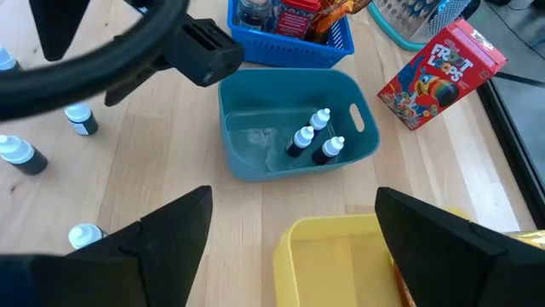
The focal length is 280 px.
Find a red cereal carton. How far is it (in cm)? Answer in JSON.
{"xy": [443, 63], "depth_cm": 31.0}
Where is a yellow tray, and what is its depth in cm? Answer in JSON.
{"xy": [341, 251], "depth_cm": 27.7}
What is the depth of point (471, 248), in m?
0.062
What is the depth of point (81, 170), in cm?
24.1
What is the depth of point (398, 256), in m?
0.091
